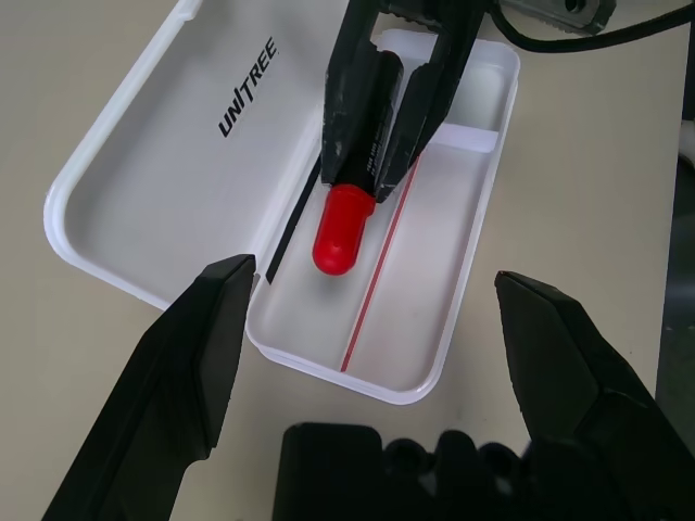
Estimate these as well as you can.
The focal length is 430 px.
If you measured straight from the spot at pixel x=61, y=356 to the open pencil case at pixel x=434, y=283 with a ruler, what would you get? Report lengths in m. 0.178 metres.
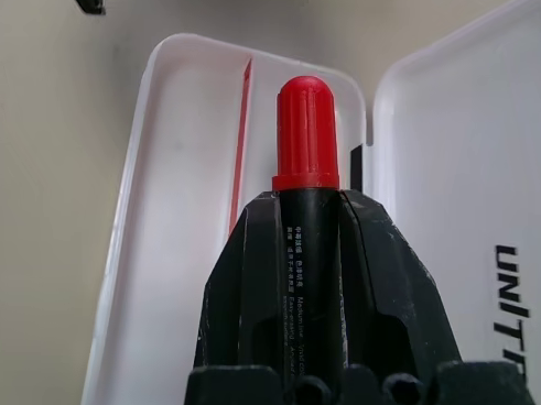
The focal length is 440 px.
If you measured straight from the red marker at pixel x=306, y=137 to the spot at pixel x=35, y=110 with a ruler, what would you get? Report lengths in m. 0.092 metres.
